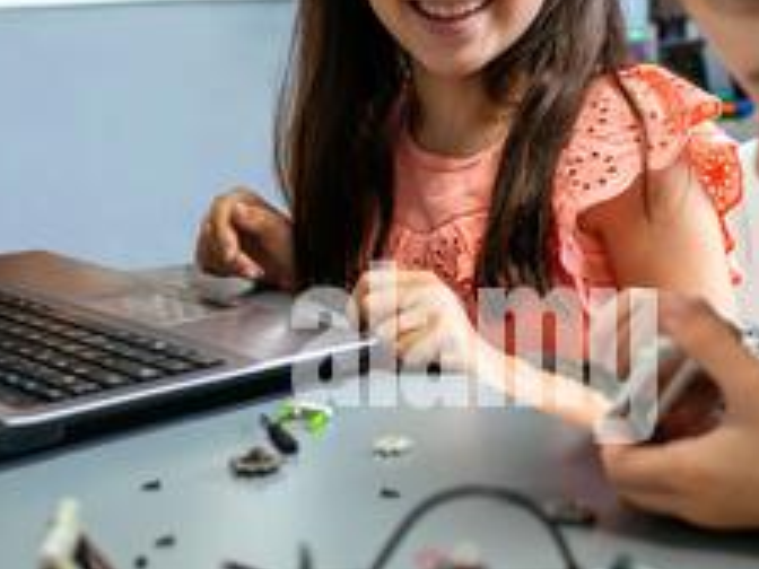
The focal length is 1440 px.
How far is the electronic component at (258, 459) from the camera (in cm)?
66.3
